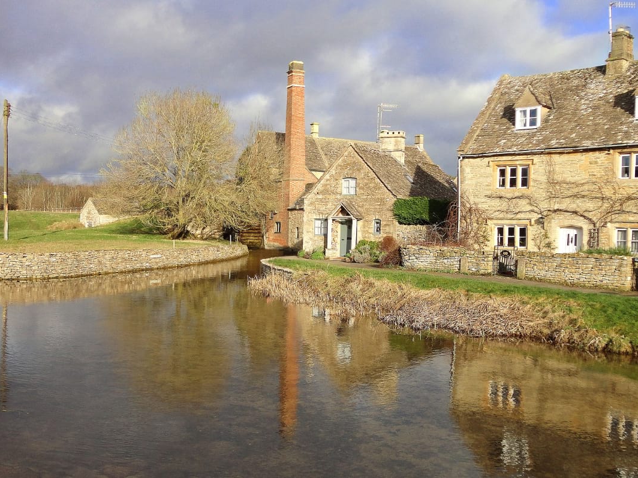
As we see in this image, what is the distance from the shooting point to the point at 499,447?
30.3ft

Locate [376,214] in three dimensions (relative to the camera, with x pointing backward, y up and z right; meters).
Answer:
(-31.77, 1.43, 3.32)

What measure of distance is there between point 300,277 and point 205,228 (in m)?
23.6

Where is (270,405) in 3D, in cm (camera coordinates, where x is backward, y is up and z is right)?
(-1071, -325, -96)

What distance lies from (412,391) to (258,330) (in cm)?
648

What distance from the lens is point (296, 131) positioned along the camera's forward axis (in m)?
41.2

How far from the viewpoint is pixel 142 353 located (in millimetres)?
14020

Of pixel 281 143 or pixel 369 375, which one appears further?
pixel 281 143

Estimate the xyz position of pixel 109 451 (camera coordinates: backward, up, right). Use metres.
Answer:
(-8.55, -3.34, -3.29)

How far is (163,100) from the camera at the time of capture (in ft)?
134

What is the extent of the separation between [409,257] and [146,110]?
2504 centimetres

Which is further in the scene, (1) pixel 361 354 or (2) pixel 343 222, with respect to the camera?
(2) pixel 343 222

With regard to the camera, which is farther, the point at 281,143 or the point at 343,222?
the point at 281,143

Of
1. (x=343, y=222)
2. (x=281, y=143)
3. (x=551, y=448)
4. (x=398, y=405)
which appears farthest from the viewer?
(x=281, y=143)

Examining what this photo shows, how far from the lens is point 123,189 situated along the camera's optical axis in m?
40.6

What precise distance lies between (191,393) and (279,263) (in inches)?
712

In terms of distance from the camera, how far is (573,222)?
24388 mm

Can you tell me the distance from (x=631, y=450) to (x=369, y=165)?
79.9 ft

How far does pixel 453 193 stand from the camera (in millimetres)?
33947

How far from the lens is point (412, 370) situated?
43.9ft

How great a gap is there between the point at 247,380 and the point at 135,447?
375 cm

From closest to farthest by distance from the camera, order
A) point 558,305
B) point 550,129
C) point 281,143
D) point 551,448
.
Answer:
point 551,448, point 558,305, point 550,129, point 281,143

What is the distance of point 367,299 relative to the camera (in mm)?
20014
